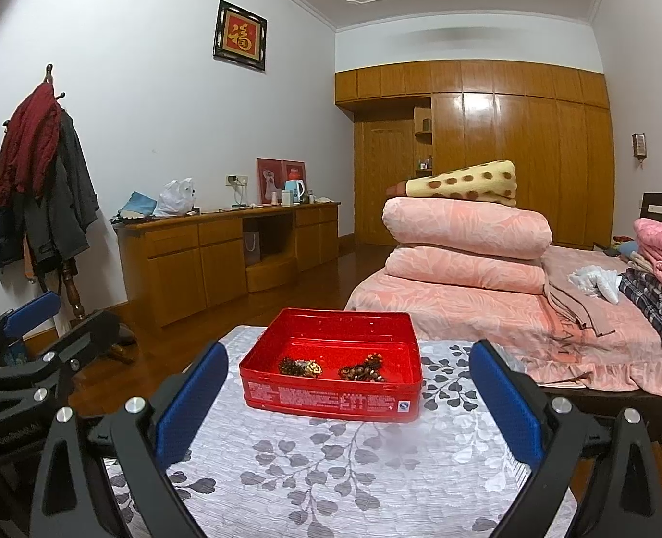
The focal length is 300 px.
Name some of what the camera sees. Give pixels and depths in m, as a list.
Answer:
- bed (516, 326): 0.729 m
- grey leaf-print cloth (348, 484): 0.254 m
- red tin box (329, 398): 0.352 m

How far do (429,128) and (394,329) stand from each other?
10.966 feet

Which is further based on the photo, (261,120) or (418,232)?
(261,120)

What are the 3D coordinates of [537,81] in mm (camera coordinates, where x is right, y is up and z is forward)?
(2316, 2129, 2222)

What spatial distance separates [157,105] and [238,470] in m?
2.216

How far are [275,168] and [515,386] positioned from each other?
2.967 meters

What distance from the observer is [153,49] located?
1.385 meters

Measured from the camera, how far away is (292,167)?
3013 mm

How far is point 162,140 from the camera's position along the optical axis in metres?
1.710

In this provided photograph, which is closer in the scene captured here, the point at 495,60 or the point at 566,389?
the point at 566,389

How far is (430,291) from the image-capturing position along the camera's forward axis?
0.985m

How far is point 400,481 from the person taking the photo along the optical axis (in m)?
0.252

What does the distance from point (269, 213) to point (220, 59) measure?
4.821 ft

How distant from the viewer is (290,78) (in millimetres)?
2721

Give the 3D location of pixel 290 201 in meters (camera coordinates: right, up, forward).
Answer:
(-0.349, 0.582, 2.487)

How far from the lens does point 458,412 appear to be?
0.348m

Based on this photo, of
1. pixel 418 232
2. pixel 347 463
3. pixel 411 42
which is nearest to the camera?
pixel 347 463

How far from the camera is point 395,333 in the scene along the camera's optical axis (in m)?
0.551
